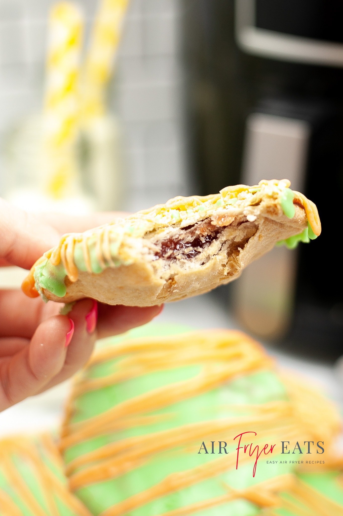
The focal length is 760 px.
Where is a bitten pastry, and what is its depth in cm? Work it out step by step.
Position in the image: (174, 248)
Opposite edges: (22, 287), (314, 208)
Size in the image = √((314 − 22)² + (287 − 208)²) = 302 px
True size ≈ 10.3 cm
Distance = focal length × true size ÷ size in the image = 760 × 10.3 ÷ 302 = 25.9 cm
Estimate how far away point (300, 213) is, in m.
0.26
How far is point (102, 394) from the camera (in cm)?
38.1
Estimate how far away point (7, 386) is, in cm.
29.6
